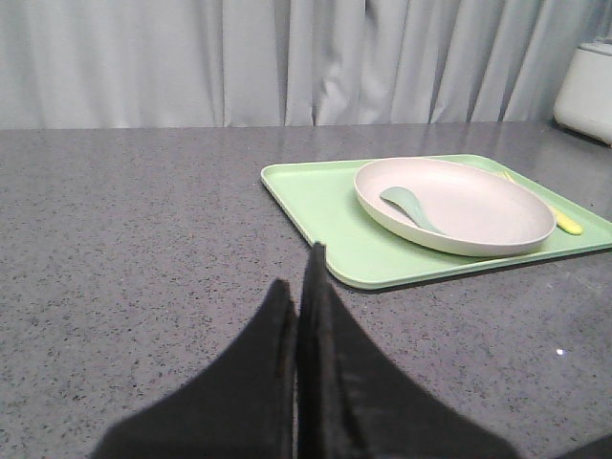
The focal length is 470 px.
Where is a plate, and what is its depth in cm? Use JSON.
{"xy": [488, 215], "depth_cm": 57.2}
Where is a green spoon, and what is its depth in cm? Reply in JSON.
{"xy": [398, 195], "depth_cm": 55.9}
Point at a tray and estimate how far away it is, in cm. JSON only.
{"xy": [368, 258], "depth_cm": 45.6}
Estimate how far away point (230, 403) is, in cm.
6.5
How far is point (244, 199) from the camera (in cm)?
55.0
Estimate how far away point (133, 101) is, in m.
0.719
